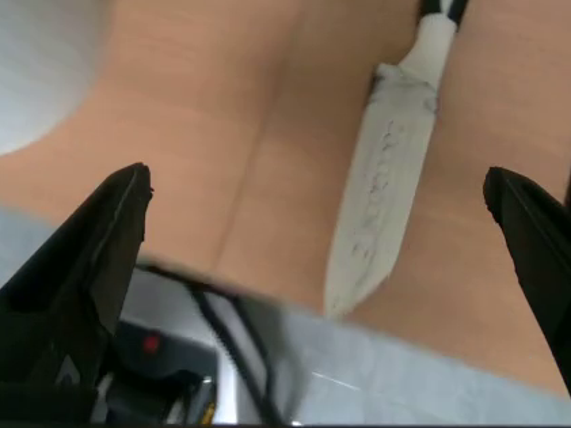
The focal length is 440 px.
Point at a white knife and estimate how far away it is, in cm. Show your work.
Position in the image: (403, 101)
Edge pixels: (363, 120), (429, 138)
Size in the image = sqrt((429 - 363)**2 + (138 - 120)**2) = 68 px
True size ~ 4.5 cm
Depth = focal length * true size / size in the image = 440 * 4.5 / 68 = 29.1 cm
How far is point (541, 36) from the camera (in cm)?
31.4
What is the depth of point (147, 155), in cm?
31.2
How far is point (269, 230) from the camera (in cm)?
30.2
